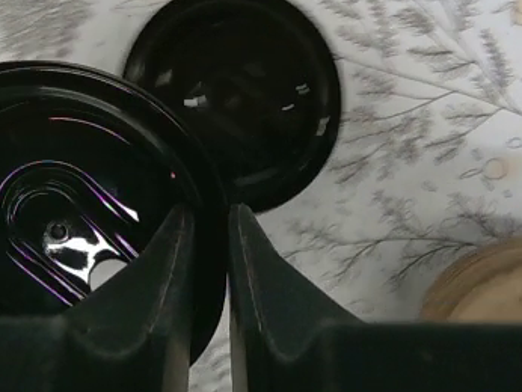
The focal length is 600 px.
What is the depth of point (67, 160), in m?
0.149
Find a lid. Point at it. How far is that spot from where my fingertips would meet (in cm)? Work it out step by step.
Where the fingertips would meet: at (212, 218), depth ≈ 14.9 cm
Lid: at (233, 56), depth ≈ 23.1 cm
Ahead = object depth - fingertip depth = 23.1 - 14.9 = 8.2 cm
Right of the fingertips ≈ 0.7 cm
Down from the fingertips ≈ -5.3 cm
Distance = √(ahead² + right² + down²) = √(8.2² + 0.7² + (-5.3)²) = 9.8 cm
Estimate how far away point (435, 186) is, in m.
0.253
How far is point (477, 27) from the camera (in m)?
0.246
